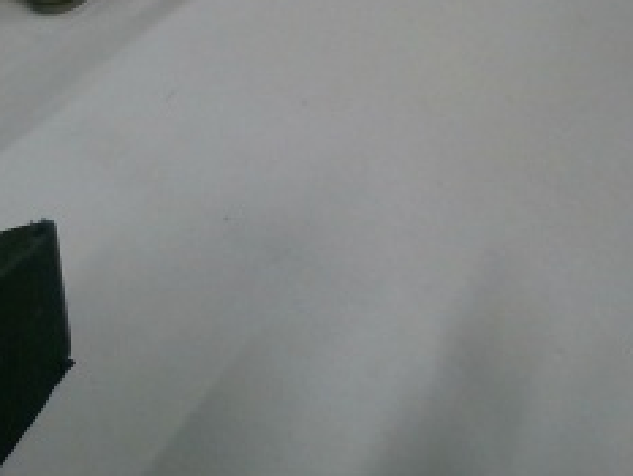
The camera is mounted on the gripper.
The spot at pixel x=552, y=303 sits 15.2 cm from the camera.
The spot at pixel x=468, y=221 sits 16.5 cm from the camera.
The spot at pixel x=449, y=148 sits 18.0 cm from the camera.
The spot at pixel x=506, y=80 sits 20.2 cm from the camera.
